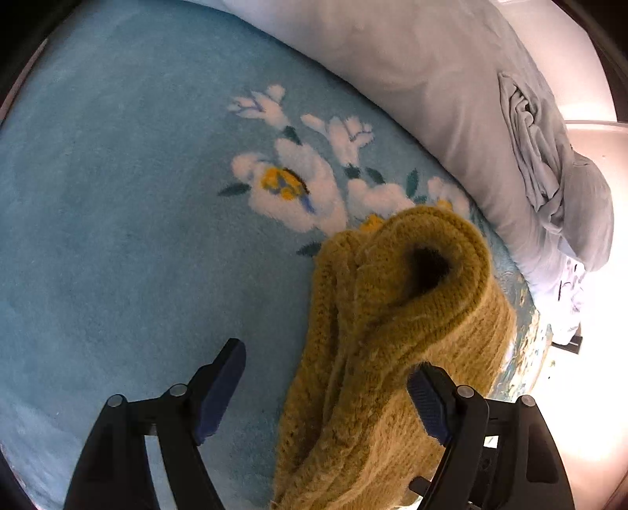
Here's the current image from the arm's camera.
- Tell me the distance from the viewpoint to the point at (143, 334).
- around 10.1 cm
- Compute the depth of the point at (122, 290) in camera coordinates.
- around 9.6 cm
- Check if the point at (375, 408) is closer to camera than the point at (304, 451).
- yes
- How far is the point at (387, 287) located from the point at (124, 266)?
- around 13.1 cm
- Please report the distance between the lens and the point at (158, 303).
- around 10.4 cm
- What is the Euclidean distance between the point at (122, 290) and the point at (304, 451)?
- around 13.4 cm
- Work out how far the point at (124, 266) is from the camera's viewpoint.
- around 9.7 cm
